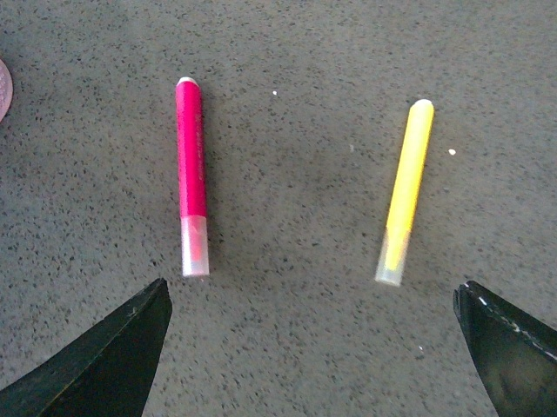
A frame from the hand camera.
viewer distance to point column 314, row 152: 236 millimetres.
camera-to-point column 336, row 400 distance: 195 millimetres.
nearer of point column 189, row 257 and point column 128, row 102: Point column 189, row 257.
3D distance between point column 402, row 311 and point column 336, row 400: 65 millimetres.
point column 402, row 311 distance from lens: 211 millimetres.
distance from camera to point column 3, row 152: 220 millimetres.
